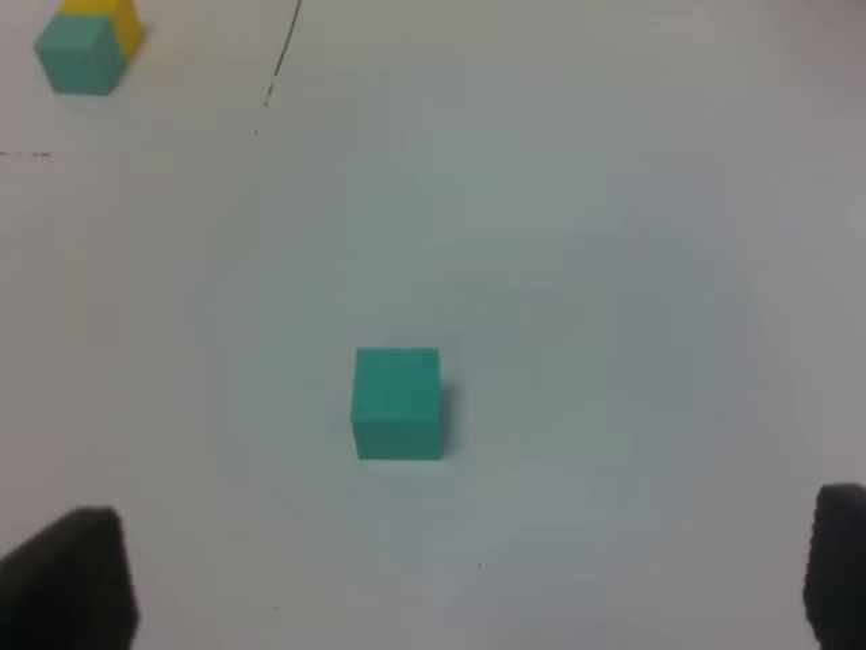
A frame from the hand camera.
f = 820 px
Suppose you drive the end effector forward by 40cm. Would you still come up short of the teal cube?
1. No 2. Yes
1

Looking at the image, how far left or right of the fingertips is the teal cube?
1.3cm to the left

